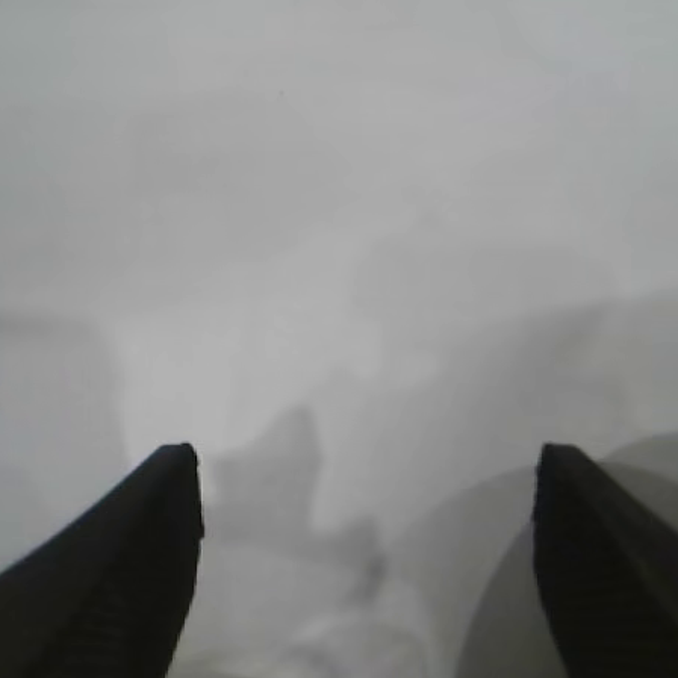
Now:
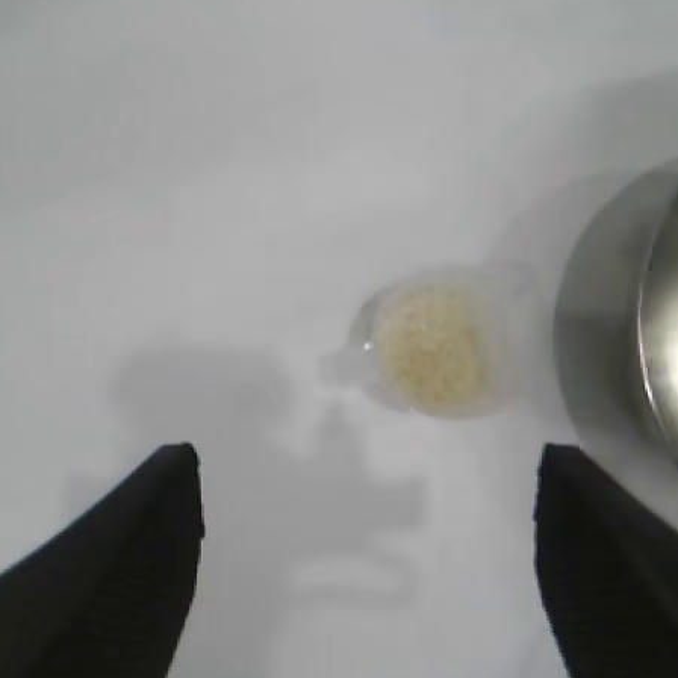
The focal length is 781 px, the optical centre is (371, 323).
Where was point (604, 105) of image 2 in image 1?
[525, 359]
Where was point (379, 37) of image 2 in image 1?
[180, 214]
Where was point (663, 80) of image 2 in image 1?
[604, 328]
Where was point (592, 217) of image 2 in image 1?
[502, 542]
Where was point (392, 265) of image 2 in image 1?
hidden
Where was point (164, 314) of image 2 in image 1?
out of view
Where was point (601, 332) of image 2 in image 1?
out of view
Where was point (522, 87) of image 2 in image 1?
[408, 321]
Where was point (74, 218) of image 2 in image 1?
out of view
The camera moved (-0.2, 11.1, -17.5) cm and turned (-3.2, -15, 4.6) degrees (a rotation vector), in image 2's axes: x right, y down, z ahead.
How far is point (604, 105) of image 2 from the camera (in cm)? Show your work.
Match in image 1: (525, 359)
Lens distortion: small
With the camera's turn undone = (525, 359) rotated by (3.2, 15, -4.6) degrees = (755, 294)
Shift in y = 294 - 105 = 189 px
Pixels from centre = 294 - 323 = -29 px
Depth = (focal length * move down - pixels from centre * move ahead) / shift = (781 * 11.1 - (-29) * (-17.5)) / 189 = (8669.1 - 507.5) / 189 = 8161.6 / 189 = 43.2 cm
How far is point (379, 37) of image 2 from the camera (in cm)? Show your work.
Match in image 1: (180, 214)
Lens distortion: small
With the camera's turn undone = (180, 214) rotated by (3.2, 15, -4.6) degrees = (378, 180)
Shift in y = 180 - 37 = 143 px
Pixels from centre = 180 - 323 = -143 px
Depth = (focal length * move down - pixels from centre * move ahead) / shift = (781 * 11.1 - (-143) * (-17.5)) / 143 = (8669.1 - 2502.5) / 143 = 6166.6 / 143 = 43.1 cm
